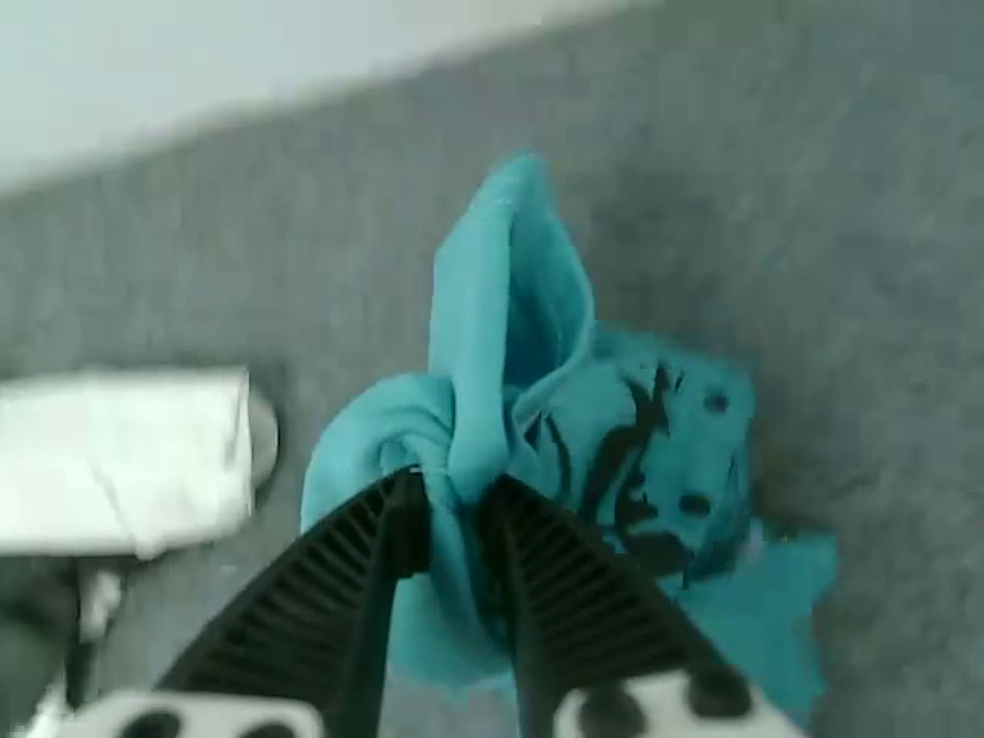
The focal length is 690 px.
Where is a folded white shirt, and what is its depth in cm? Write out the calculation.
Pixel: (125, 463)
Edges: (136, 371), (140, 559)
Apparent size = sqrt((140 - 136)^2 + (559 - 371)^2) = 188 px
Real size: about 8.4 cm
Distance = focal length * real size / apparent size = 690 * 8.4 / 188 = 30.8 cm
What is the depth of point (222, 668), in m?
0.082
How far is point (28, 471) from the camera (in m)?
0.300
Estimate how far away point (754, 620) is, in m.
0.255
